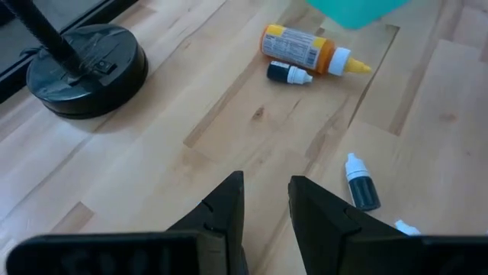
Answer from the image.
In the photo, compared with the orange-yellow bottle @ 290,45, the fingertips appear lower.
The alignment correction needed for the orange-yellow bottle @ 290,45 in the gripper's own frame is 3.7 cm right and 6.0 cm up.
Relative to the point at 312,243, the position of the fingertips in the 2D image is higher.
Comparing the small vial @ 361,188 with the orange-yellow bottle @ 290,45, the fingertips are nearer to the small vial.
